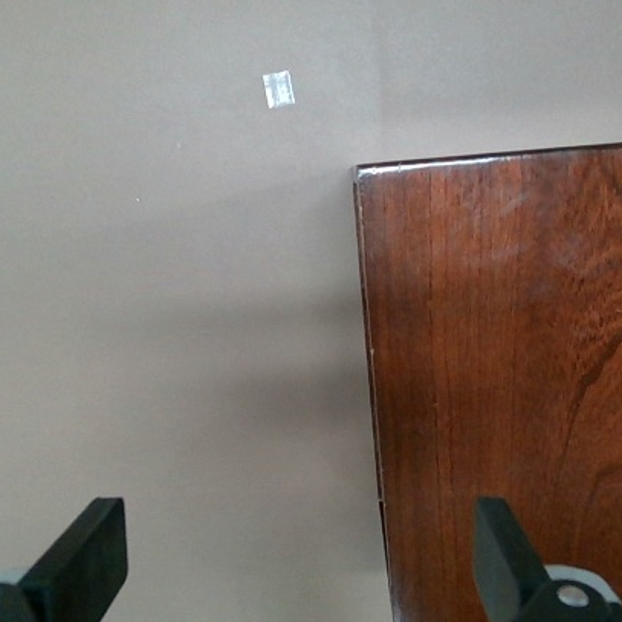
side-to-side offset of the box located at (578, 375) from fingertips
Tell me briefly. Approximately 15.9 centimetres right.
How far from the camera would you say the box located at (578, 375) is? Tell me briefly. Estimated at 36.7 centimetres.
